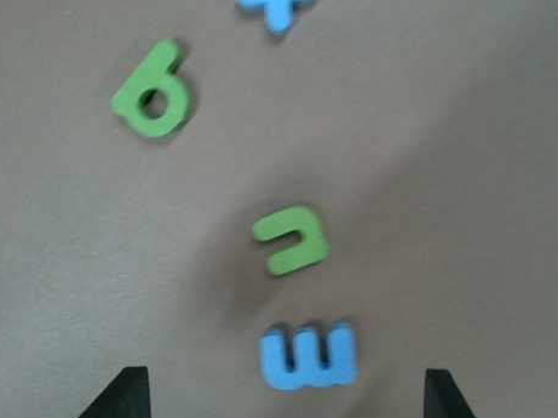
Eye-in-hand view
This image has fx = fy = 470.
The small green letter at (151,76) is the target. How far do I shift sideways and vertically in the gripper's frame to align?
Move the gripper 4.9 centimeters to the left and 11.2 centimeters up.

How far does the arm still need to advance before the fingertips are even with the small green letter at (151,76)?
1.4 centimeters ahead.

